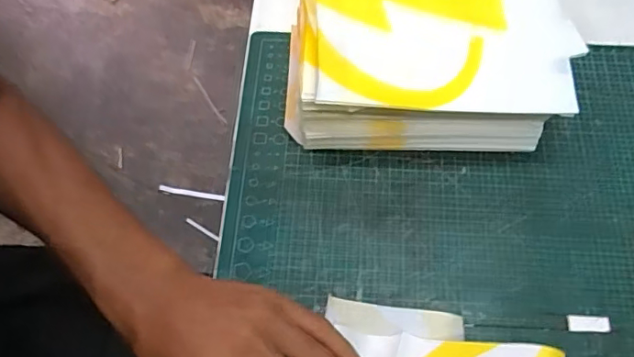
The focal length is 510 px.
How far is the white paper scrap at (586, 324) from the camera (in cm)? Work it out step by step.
Opposite edges: (567, 323), (610, 325)
Real size ≈ 3.0 cm
Size in the image = sqrt((610 - 567)^2 + (325 - 323)^2) = 43 px
Depth = focal length * real size / size in the image = 510 * 3.0 / 43 = 35.6 cm
